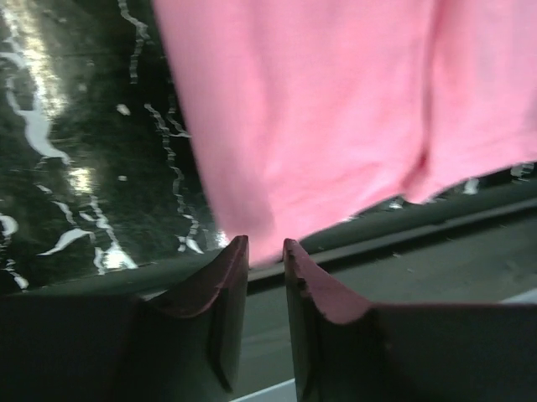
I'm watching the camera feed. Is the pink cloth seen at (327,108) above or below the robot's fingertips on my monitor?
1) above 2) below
1)

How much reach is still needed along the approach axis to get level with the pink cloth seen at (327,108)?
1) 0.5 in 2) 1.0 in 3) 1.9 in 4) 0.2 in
3)

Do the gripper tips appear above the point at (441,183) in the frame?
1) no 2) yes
1)

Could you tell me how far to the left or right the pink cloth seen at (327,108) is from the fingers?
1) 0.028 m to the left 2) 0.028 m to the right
2)

